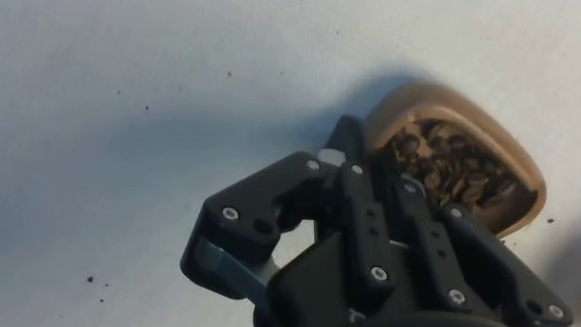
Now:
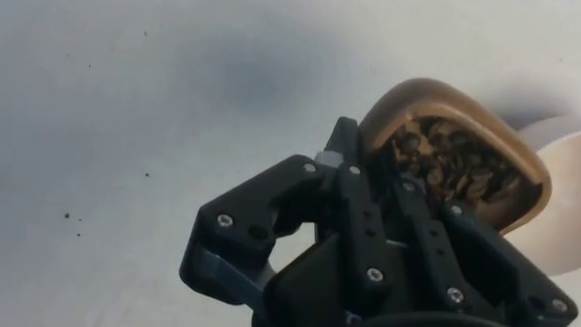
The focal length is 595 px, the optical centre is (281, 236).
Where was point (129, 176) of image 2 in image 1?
[175, 240]
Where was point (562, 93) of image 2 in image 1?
out of view
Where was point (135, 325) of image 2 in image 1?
out of view
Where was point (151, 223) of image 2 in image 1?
[194, 293]
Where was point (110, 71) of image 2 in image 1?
[173, 117]
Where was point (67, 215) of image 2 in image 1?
[89, 278]
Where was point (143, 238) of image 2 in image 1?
[181, 308]
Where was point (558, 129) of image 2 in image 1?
out of view
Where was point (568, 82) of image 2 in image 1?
out of view
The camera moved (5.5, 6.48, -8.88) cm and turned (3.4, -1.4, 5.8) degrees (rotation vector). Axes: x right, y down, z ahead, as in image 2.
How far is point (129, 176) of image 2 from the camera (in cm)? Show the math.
Match in image 1: (175, 240)
Lens distortion: small
Without the rotation = (175, 240) rotated by (-3.4, 1.4, -5.8) degrees = (192, 285)
Disparity in y = 285 − 176 = 109 px
Pixels from centre = 285 − 236 = 49 px
Depth = (focal length × move down − pixels from centre × move ahead) / disparity = (595 × 6.48 − 49 × (-8.88)) / 109 = (3855.6 − (-435.12)) / 109 = 4290.72 / 109 = 39.4 cm
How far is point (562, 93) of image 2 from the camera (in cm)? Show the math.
Match in image 1: out of view, so can't triangulate
Depth ≈ 39.8 cm
